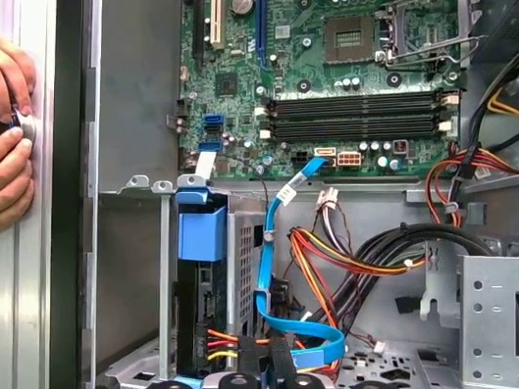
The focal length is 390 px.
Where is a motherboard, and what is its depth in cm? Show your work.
Pixel: (341, 53)
Endpoints: (181, 72), (461, 72)
Apparent span = 461 − 181 = 280 px
True span ≈ 24.4 cm
Distance from the camera = focal length × true span ÷ apparent span = 390 × 24.4 ÷ 280 = 34.0 cm
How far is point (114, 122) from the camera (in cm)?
28.9
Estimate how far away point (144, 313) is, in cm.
31.9
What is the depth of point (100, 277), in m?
0.264
